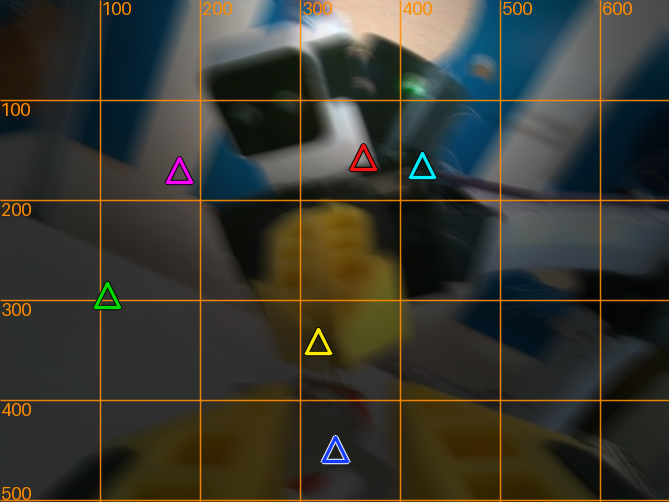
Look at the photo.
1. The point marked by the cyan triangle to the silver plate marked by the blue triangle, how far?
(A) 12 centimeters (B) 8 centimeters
(A) 12 centimeters
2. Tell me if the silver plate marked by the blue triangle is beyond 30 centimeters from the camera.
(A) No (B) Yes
(A) No
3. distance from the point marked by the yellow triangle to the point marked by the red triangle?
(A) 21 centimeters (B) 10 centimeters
(B) 10 centimeters
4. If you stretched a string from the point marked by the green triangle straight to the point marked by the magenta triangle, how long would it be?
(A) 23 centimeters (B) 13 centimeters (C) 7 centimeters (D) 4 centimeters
(A) 23 centimeters
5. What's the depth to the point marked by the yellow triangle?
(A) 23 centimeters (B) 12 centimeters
(B) 12 centimeters
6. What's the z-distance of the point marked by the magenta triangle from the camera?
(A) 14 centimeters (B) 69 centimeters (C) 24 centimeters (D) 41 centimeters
(B) 69 centimeters
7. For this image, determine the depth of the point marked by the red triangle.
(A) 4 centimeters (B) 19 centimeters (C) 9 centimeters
(B) 19 centimeters
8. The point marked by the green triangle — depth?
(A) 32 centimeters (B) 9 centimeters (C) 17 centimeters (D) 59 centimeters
(D) 59 centimeters
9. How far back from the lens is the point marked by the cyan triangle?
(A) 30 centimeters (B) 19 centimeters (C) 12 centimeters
(B) 19 centimeters
